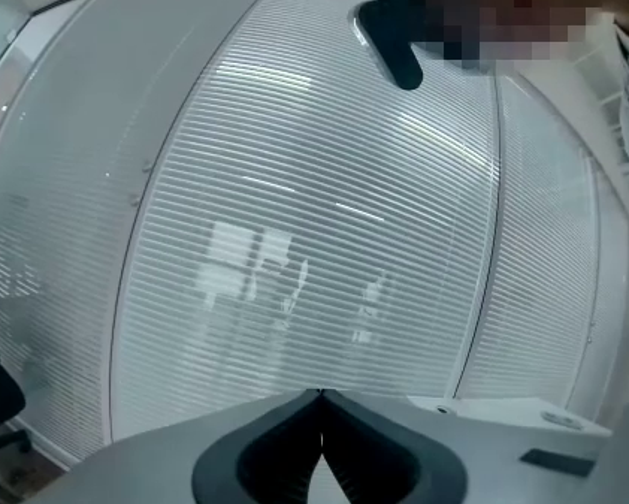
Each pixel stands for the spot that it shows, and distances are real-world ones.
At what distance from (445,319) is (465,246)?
0.827ft

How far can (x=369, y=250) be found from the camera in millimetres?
620

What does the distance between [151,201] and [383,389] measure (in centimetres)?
86.3

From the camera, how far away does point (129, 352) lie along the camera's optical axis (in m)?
0.49

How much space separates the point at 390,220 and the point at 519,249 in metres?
0.59

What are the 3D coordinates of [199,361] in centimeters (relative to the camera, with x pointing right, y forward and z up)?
(-31.3, 52.3, -28.8)

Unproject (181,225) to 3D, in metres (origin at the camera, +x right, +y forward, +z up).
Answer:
(-0.352, 0.553, 0.078)

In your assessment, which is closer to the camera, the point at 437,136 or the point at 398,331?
the point at 398,331

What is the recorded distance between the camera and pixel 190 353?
52.2cm

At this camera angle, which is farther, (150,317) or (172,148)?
(172,148)

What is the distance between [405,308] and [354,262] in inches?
8.21

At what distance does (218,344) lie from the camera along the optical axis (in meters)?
0.54

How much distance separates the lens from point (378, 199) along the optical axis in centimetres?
63.8

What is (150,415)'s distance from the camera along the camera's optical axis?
473mm

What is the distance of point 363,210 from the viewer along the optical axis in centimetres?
62.8

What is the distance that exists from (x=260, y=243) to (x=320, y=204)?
191mm

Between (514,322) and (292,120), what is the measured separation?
1065 millimetres

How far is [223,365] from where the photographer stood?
0.53 metres

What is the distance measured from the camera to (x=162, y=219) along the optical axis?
0.55 m

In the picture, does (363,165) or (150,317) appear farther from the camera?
(363,165)

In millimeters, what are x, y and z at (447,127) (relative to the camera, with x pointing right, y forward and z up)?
(474, 708, 460)

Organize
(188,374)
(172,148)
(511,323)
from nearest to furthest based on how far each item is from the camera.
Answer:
(188,374) → (172,148) → (511,323)

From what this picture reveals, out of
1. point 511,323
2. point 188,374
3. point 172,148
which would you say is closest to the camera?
point 188,374
